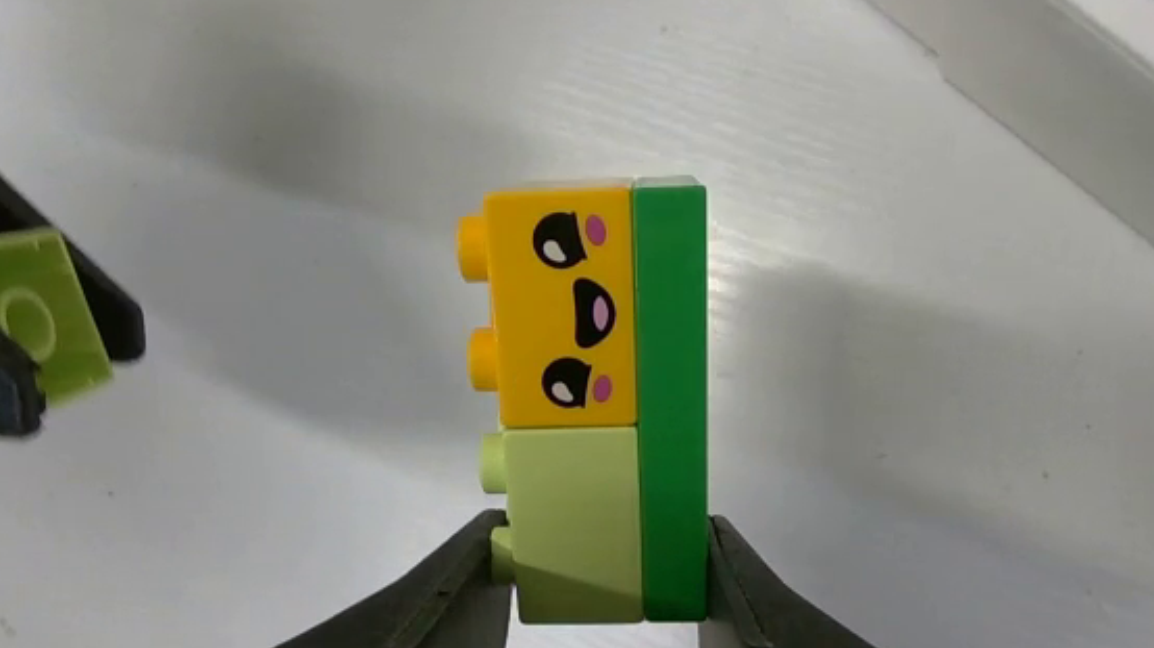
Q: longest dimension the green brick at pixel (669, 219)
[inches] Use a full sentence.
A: Measured end to end, the green brick at pixel (669, 219) is approximately 2.5 in.
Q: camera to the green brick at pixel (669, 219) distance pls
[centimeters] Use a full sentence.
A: From the viewpoint of this photo, the green brick at pixel (669, 219) is 10.5 cm away.
